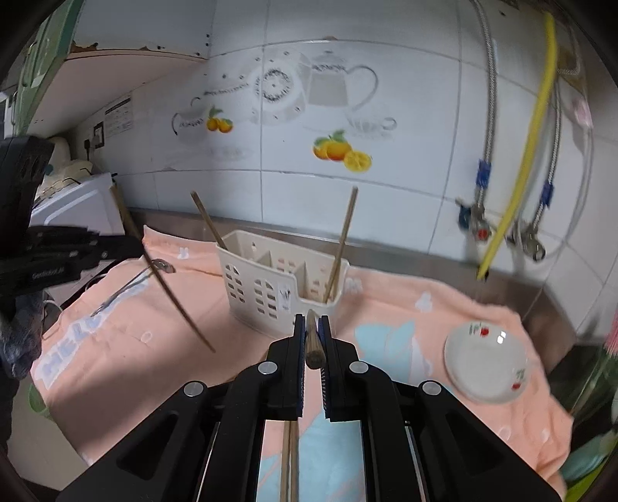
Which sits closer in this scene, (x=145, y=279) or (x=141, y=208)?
(x=145, y=279)

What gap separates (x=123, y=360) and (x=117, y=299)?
0.550 feet

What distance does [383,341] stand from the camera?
0.38 m

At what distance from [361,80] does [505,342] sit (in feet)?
1.73

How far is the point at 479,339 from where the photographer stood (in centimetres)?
34.7

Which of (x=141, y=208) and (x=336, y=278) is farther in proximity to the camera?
(x=141, y=208)

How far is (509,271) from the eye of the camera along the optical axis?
36.0 centimetres

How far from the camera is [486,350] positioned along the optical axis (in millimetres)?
327

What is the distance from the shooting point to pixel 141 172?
0.50 metres

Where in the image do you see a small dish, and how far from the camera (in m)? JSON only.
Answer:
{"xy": [487, 365], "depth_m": 0.303}

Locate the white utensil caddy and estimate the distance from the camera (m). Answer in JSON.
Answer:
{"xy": [262, 285], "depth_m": 0.323}

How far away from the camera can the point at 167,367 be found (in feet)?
0.99

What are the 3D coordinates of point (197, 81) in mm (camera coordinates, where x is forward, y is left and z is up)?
(340, 226, 370)

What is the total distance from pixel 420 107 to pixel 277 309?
1.253 ft

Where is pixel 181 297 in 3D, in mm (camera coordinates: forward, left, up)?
(436, 261, -72)

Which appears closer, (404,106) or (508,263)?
(404,106)

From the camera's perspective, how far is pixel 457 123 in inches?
10.74

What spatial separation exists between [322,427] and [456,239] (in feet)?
1.25

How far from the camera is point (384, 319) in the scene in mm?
423
